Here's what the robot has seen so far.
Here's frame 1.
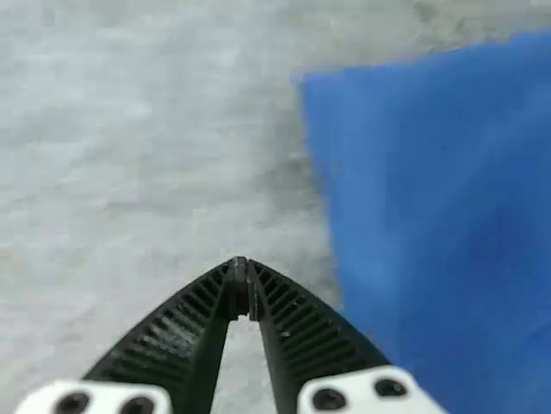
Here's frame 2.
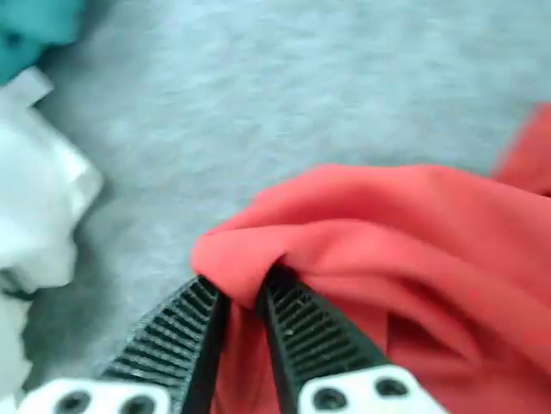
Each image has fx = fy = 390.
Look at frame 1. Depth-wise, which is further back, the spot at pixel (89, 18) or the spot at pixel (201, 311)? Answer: spot at pixel (89, 18)
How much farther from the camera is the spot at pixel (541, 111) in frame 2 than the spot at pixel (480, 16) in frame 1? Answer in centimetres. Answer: 3.6
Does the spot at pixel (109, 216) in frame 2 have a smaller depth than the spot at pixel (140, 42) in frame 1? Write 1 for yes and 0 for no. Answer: 0
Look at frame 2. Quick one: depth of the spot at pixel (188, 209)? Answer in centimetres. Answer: 18.2
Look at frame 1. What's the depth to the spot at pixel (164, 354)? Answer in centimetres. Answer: 8.5
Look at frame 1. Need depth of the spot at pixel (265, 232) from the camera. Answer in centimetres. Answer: 15.2
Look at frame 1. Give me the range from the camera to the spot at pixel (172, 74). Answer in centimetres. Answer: 13.7
